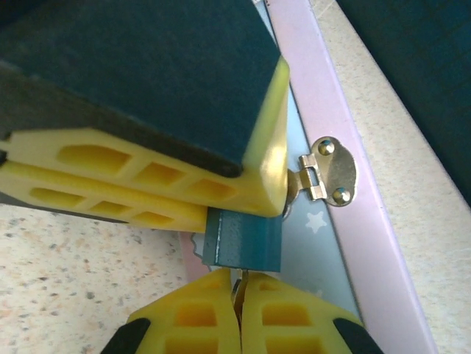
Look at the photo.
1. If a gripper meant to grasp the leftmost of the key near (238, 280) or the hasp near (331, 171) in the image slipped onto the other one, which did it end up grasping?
the hasp
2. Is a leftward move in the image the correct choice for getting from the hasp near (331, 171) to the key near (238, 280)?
yes
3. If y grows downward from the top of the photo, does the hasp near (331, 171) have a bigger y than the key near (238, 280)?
no
